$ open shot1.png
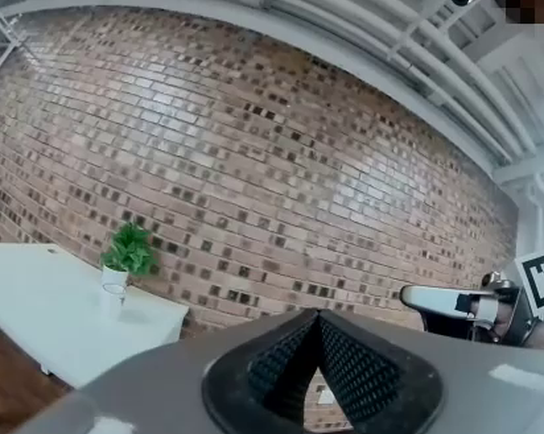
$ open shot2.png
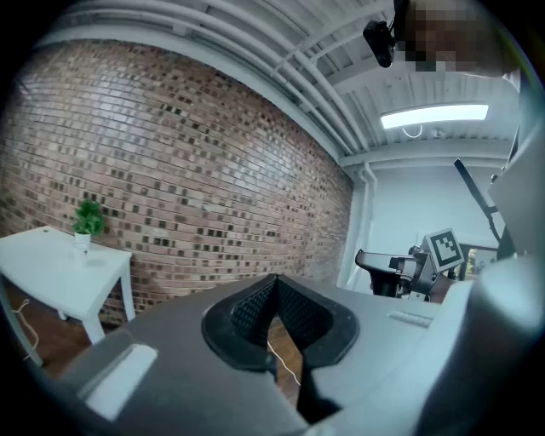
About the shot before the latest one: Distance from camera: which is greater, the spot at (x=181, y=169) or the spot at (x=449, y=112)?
the spot at (x=449, y=112)

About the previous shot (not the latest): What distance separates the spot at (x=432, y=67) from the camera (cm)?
roughly 84.4 cm

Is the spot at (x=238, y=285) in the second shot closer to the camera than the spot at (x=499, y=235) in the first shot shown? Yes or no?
yes

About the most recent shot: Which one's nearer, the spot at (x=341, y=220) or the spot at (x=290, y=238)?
the spot at (x=290, y=238)

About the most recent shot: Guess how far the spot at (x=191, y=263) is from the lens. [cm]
roughly 80.4 cm

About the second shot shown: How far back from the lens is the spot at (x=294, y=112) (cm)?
roughly 127.9 cm

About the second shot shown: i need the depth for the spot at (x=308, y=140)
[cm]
roughly 146.4 cm

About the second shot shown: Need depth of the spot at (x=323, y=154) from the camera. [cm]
roughly 166.6 cm

